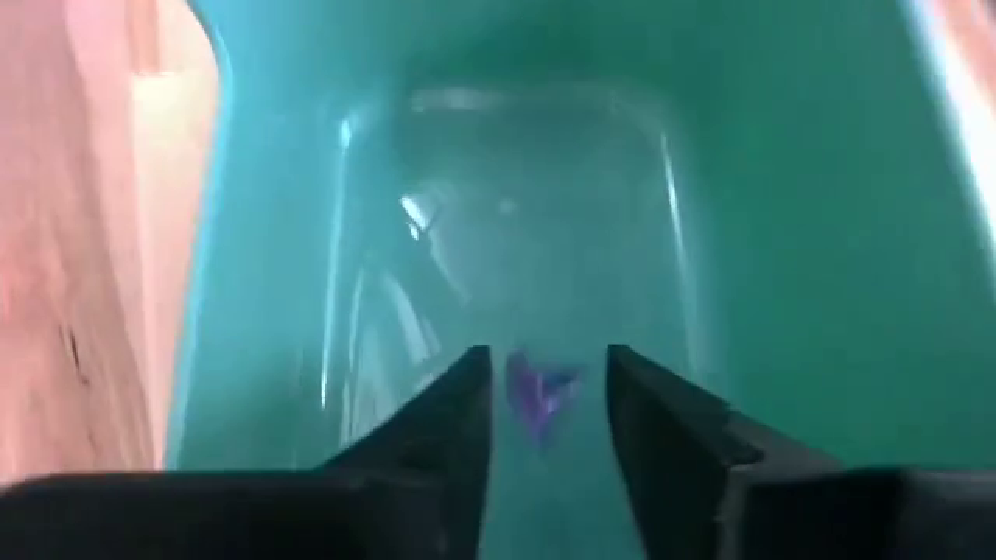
Measured from the fingertips, the small purple trinket at (x=539, y=395) is 0.040 m away.
The horizontal offset in the image from the tool tip to the green bin at (x=778, y=185) is 0.060 m to the right.
In the gripper's frame, the green bin at (x=778, y=185) sits relative to its pointing line, up or down, at 0.033 m up.
